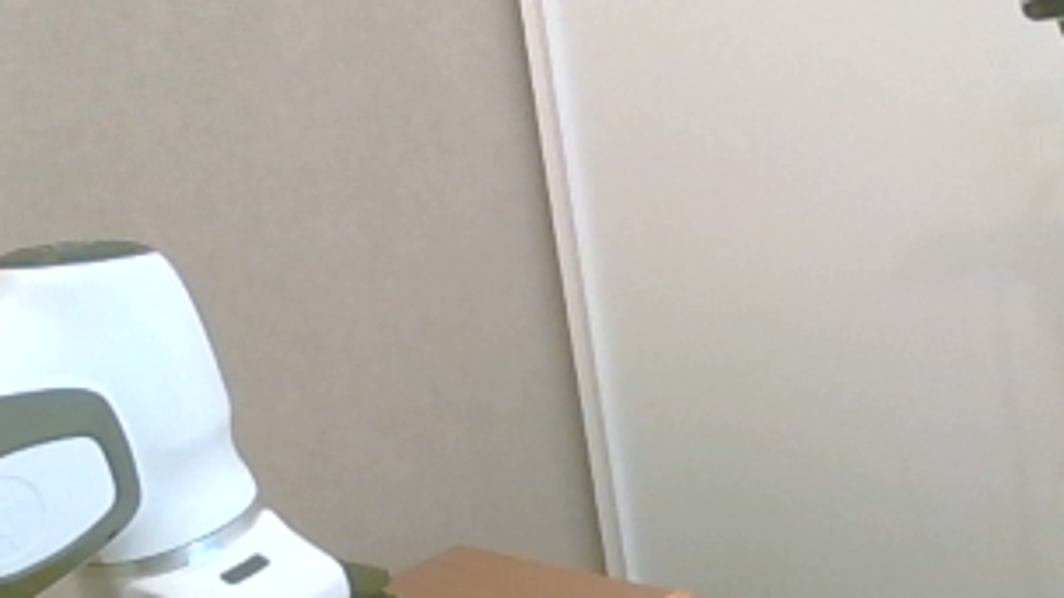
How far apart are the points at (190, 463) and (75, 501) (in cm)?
6.4
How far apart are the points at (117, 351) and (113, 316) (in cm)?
1.4
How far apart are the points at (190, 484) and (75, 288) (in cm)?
9.7
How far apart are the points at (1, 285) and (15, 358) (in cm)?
3.7
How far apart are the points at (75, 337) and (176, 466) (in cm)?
7.0
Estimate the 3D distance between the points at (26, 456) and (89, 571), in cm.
9.6
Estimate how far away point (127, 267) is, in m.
0.58
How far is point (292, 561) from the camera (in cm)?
61.5
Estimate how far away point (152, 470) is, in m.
0.59
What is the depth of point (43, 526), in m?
0.54
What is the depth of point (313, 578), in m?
0.61
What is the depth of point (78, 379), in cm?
56.0
